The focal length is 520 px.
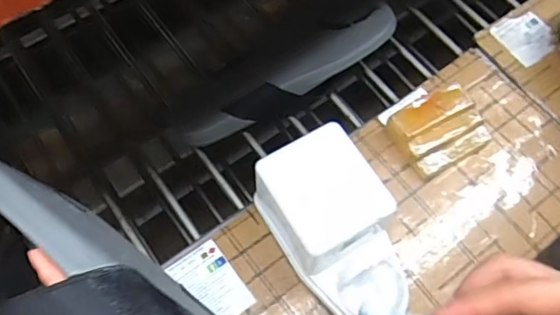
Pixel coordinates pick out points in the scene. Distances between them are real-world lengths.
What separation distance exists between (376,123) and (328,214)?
198 millimetres

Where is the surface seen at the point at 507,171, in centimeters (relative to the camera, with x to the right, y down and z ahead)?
(26.7, 1.6, 61.0)

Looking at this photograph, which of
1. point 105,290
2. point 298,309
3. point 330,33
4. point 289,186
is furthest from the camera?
point 330,33

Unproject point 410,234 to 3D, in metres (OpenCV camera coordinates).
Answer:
(0.144, 0.086, 0.574)

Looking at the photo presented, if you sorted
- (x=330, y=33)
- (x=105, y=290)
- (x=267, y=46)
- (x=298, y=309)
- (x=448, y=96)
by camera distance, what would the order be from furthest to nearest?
(x=267, y=46), (x=330, y=33), (x=448, y=96), (x=298, y=309), (x=105, y=290)

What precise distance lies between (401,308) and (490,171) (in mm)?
208

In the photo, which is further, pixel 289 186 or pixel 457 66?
pixel 457 66

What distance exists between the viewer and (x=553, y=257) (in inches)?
42.29

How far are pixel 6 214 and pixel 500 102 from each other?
22.52 inches

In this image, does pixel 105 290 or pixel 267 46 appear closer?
pixel 105 290

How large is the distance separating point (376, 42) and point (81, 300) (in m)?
0.487

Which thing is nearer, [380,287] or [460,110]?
[380,287]

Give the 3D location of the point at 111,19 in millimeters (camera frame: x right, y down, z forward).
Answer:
(-367, -300, 1121)

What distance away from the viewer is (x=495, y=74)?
667 mm

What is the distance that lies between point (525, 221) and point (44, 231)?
513mm

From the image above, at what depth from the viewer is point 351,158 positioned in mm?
501

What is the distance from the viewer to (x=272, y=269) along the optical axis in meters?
0.554

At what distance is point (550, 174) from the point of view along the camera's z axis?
60.7 centimetres

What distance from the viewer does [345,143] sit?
1.664ft

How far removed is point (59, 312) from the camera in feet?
0.790

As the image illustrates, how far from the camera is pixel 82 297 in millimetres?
243

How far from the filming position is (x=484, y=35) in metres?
0.703

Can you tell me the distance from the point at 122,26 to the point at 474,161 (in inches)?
32.44
